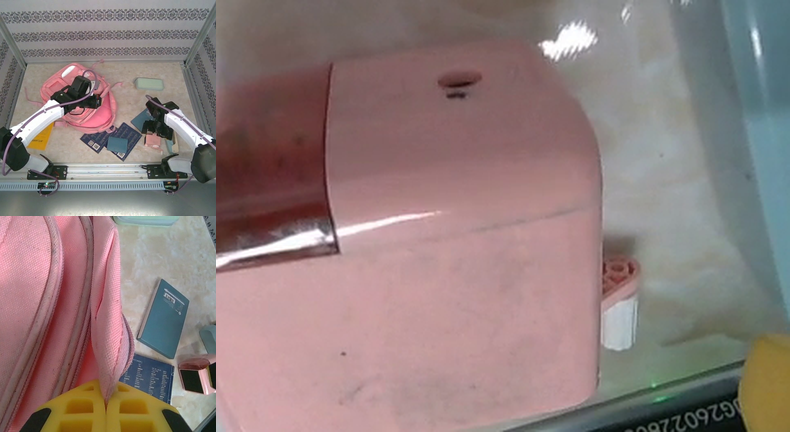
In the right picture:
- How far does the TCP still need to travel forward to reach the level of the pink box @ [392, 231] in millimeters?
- 15mm
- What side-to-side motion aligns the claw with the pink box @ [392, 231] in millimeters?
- 6mm to the left
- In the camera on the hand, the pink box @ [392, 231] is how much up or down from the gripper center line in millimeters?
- 14mm up
